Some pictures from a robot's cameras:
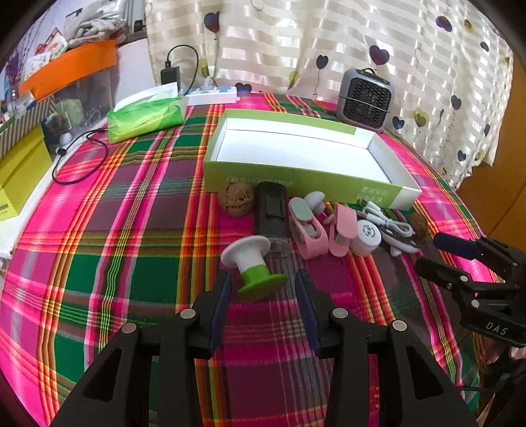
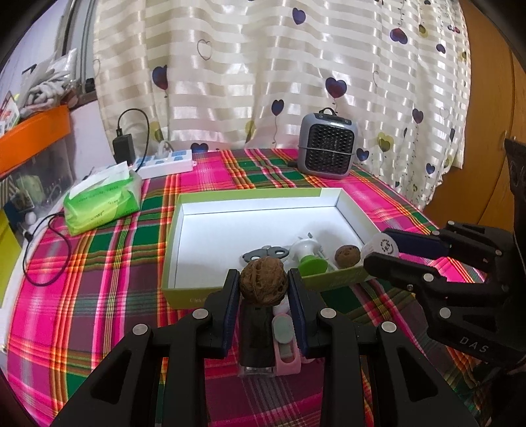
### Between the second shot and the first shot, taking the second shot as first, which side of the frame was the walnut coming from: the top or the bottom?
the bottom

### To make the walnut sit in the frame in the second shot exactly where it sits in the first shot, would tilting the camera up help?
no

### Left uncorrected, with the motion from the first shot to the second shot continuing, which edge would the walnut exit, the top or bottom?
bottom

